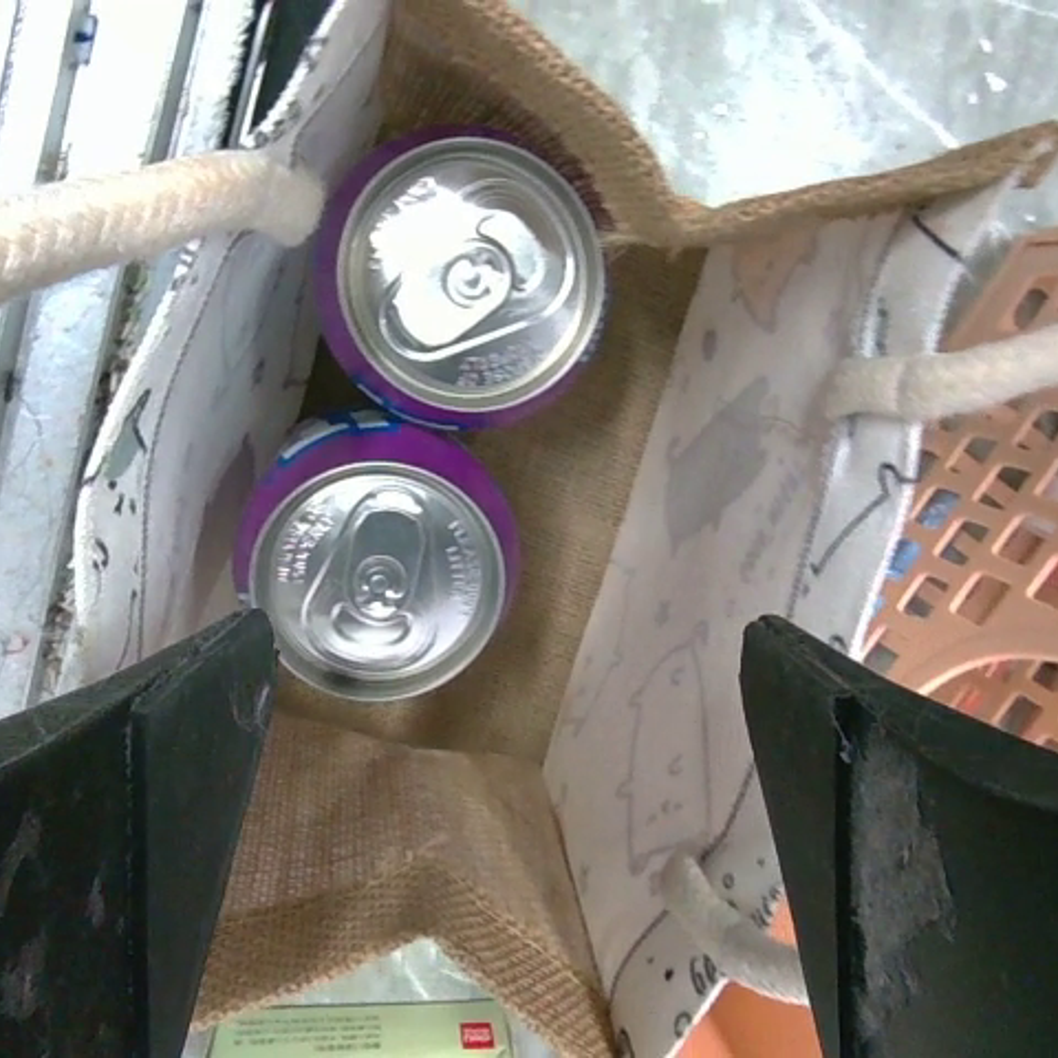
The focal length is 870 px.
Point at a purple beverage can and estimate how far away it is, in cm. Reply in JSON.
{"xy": [380, 538], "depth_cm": 18.4}
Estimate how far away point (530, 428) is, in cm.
29.9
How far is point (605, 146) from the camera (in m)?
0.147
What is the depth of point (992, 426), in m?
0.279
